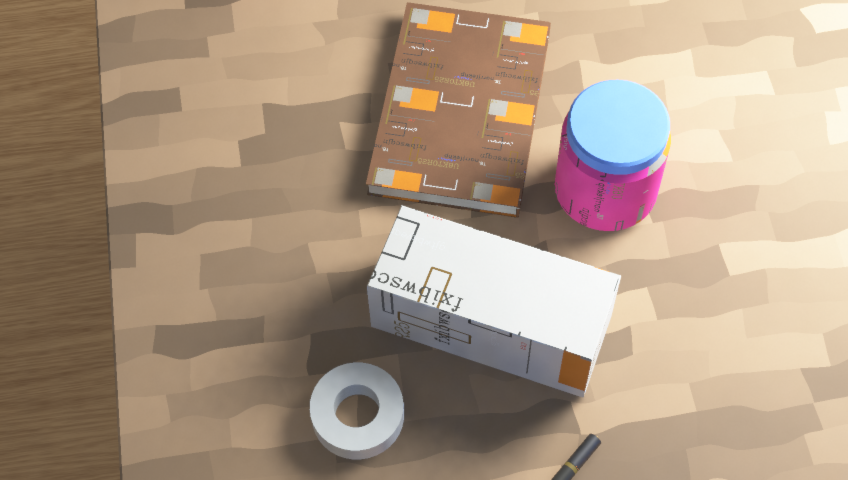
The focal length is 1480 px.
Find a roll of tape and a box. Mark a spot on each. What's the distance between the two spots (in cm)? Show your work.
Roll of tape: at (345, 387), depth ≈ 103.5 cm
Box: at (492, 300), depth ≈ 100.9 cm
Difference across the image ≈ 11.9 cm
Depth difference = 103.5 - 100.9 = 2.6 cm
Total distance = √(difference across the image² + depth difference²) = √(11.9² + 2.6²) = 12.2 cm
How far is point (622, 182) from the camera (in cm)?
104.0
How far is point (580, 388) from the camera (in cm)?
103.6
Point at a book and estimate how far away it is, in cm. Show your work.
Position in the image: (460, 110)
Edge pixels: (386, 96), (534, 121)
Size in pixels = √((534 - 386)² + (121 - 96)²) = 150 px
Physical size ≈ 11.7 cm
Distance from the camera = focal length × physical size / size in pixels = 1480 × 11.7 / 150 = 115.4 cm
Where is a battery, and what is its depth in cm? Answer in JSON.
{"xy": [578, 458], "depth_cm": 101.8}
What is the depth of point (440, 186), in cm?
111.0
